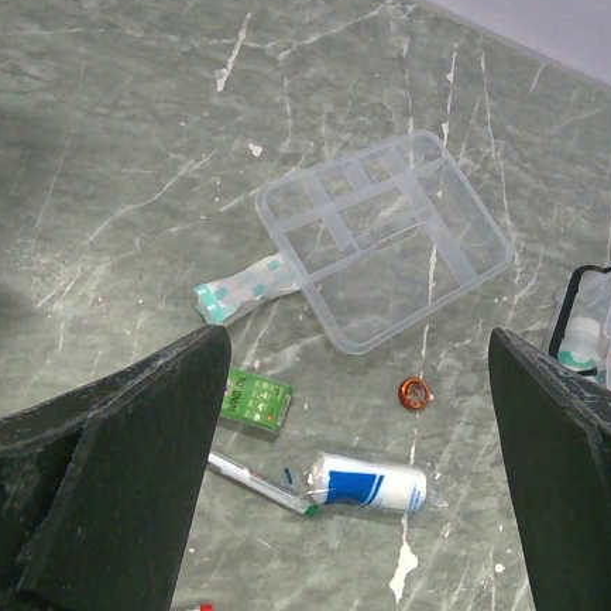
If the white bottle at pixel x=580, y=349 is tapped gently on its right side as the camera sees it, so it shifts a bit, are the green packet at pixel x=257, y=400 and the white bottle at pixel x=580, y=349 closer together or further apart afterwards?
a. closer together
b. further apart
a. closer together
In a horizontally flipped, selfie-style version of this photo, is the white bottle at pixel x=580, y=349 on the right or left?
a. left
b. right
a. left
